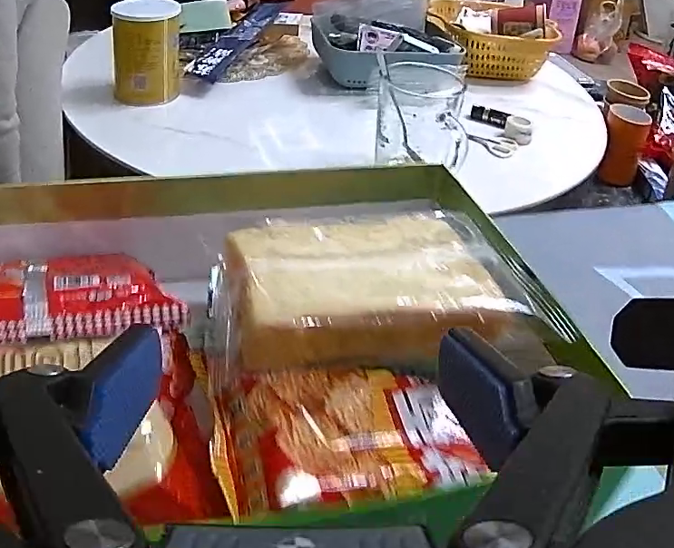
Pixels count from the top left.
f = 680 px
**The yellow can near (x=144, y=63) — depth?**
0.737 metres.

**What depth would a depth sensor at the camera report for the round white table near (x=297, y=135)?**
0.736 metres.

**Tell me the distance from the viewpoint to the yellow basket near (x=496, y=46).**
0.887 metres.

**Estimate how far the yellow basket near (x=496, y=46) lies from the red packet near (x=70, y=295) in the physical scene.**
0.776 metres.

**When you look at this picture and think about how far things are from the camera, which would you say is nearer, the red packet near (x=70, y=295) or the green box near (x=197, y=185)?**
The red packet.

**From the camera's point of view, how much farther is the bagged bread near (x=351, y=295) than the spot at (x=665, y=316)?**
0.117 metres.

